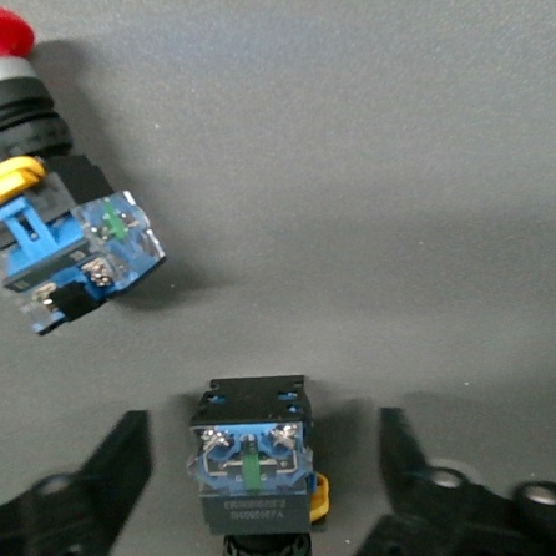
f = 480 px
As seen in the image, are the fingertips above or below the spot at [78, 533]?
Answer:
The fingertips appear above the spot at [78, 533] in the image.
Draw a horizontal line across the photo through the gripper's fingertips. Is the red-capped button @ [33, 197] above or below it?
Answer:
In the photo, the red-capped button @ [33, 197] is above the gripper's fingertips.
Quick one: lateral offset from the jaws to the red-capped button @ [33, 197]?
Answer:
It's 54 millimetres to the left.
